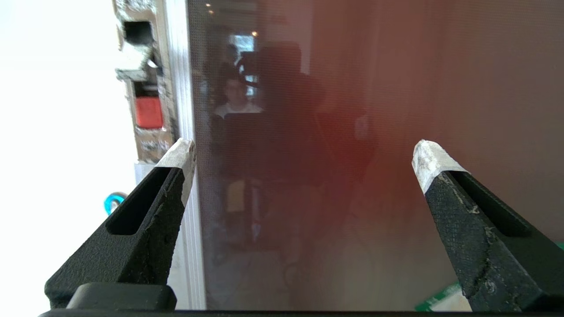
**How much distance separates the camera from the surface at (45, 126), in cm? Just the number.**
45.5

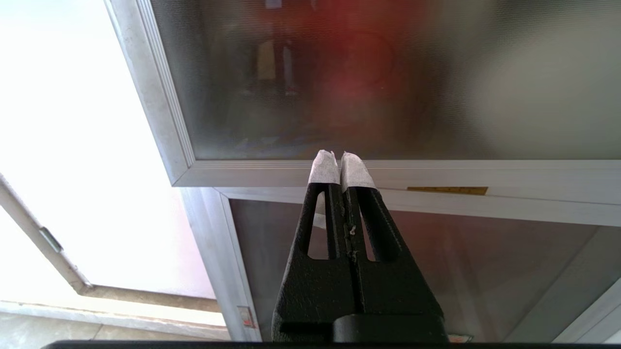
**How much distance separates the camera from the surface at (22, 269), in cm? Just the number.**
100.3

